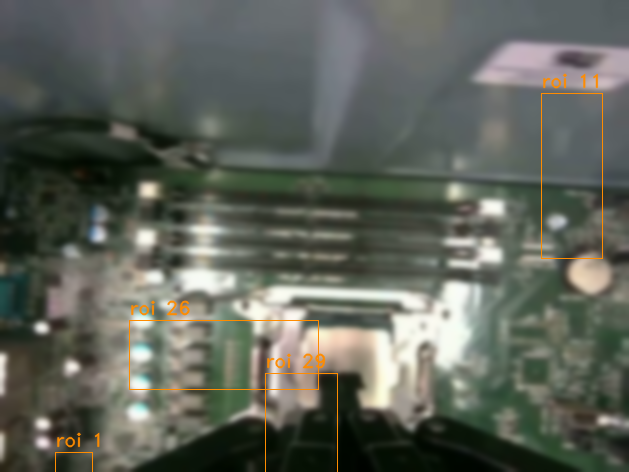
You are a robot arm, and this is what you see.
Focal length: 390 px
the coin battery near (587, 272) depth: 181 millimeters
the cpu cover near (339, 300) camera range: 181 millimeters
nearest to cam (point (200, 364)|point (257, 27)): point (257, 27)
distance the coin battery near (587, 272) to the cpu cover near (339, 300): 117 millimeters
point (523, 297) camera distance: 186 millimeters
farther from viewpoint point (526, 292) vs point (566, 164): point (526, 292)
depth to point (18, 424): 173 millimeters
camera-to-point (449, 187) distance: 184 millimeters
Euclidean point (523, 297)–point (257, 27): 173 millimeters
